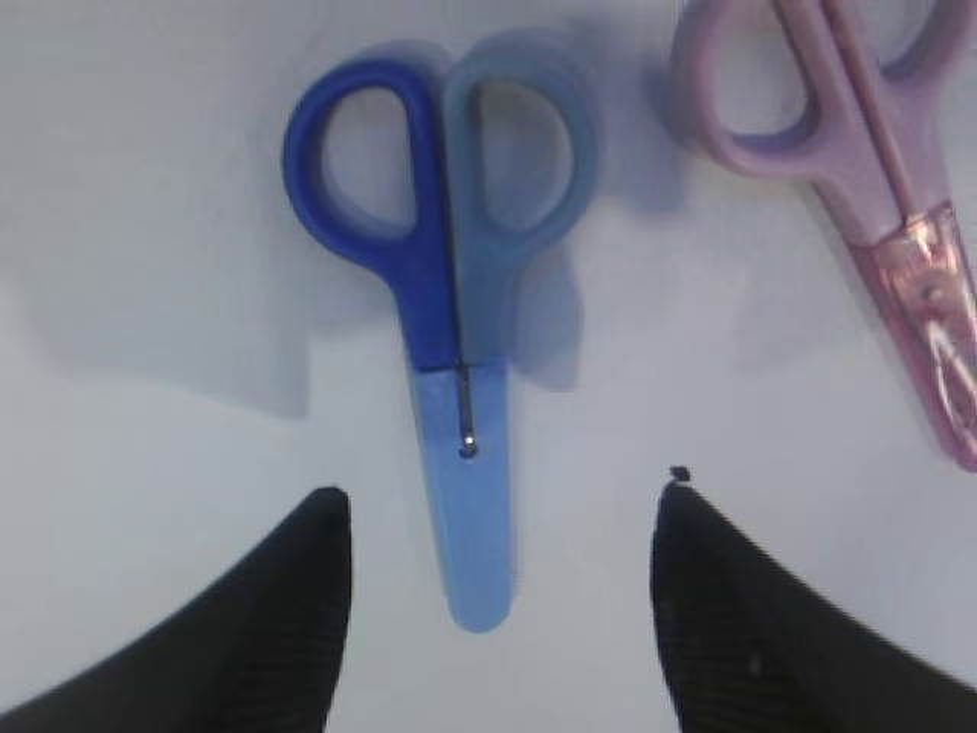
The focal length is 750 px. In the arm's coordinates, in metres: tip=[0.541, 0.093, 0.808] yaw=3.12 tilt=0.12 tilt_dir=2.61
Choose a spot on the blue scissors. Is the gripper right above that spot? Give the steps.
Blue scissors: at (449, 271)
Going straight down, the gripper lands at: (485, 444)
Error right in the picture ≈ -0.007 m
Error up in the picture ≈ 0.037 m
Picture right, in the arm's axes = (cos(yaw), sin(yaw)) = (cos(3.12), sin(3.12)) = (-1.000, 0.022)
Picture up, in the arm's axes = (-sin(yaw), cos(yaw)) = (-0.022, -1.000)
Move = error right · picture right + error up · picture up = -0.007 · (-1.000, 0.022) + 0.037 · (-0.022, -1.000) = (0.006, -0.037) m
Target = tip + move = (0.541, 0.093) + (0.006, -0.037) = (0.547, 0.056) m
Distance to move = √(0.006² + (-0.037)²) = 0.037 m
Lined up (within 0.02 m)? 0.037 ≥ 0.02, so no
